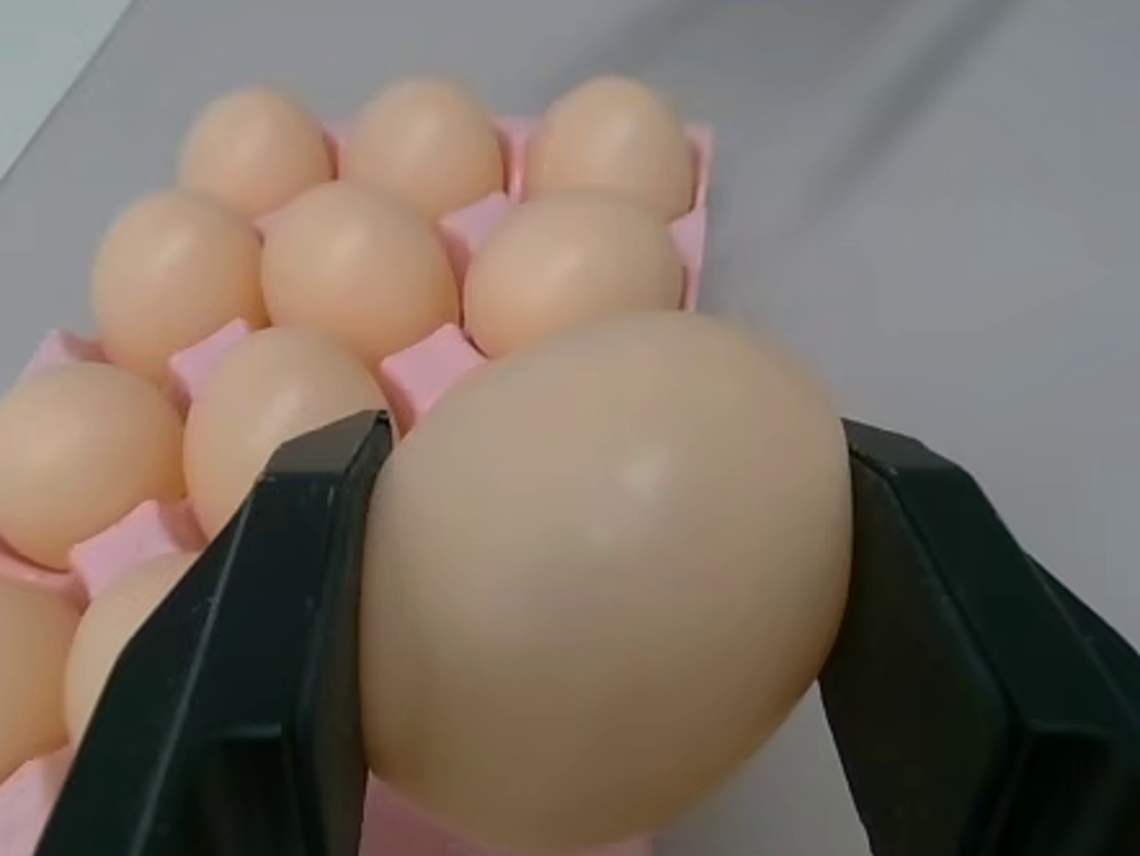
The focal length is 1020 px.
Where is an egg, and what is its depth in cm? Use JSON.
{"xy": [604, 571], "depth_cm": 7.5}
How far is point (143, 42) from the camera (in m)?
0.366
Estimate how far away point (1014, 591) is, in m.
0.069
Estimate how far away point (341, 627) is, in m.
0.073
